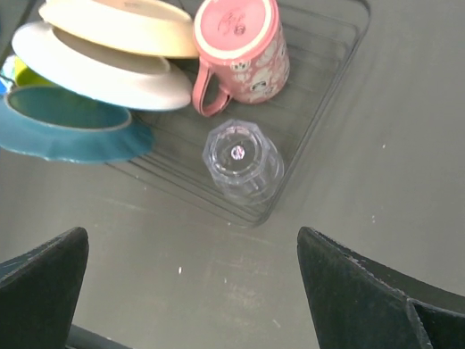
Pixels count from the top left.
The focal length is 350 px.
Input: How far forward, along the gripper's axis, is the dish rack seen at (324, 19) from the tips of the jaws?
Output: ~377 mm
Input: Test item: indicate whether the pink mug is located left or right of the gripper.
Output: Right
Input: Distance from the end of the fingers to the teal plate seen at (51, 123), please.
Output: ~263 mm
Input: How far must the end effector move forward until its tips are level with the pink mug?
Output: ~249 mm
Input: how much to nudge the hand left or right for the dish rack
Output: 166 mm right
